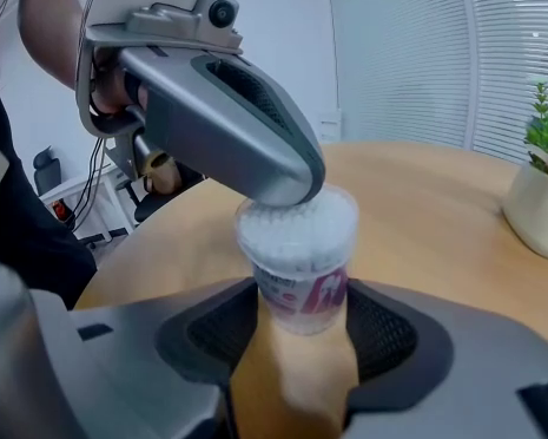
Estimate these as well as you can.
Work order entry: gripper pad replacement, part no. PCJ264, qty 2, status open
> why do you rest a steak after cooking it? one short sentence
Resting lets the juices settle so less runs out when you cut it.
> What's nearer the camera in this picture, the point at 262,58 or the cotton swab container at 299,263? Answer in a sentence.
The cotton swab container at 299,263 is closest.
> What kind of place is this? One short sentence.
It looks like an office or workspace with a round table and window blinds.
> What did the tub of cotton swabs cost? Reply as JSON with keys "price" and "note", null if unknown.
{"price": null, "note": "can't tell the price from the photo"}
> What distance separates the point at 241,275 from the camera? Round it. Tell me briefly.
Around 6 in.
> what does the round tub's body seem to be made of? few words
Clear plastic
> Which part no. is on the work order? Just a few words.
Part no. PCJ264
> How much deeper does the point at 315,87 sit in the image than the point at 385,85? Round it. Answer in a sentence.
I'd say 25 in.
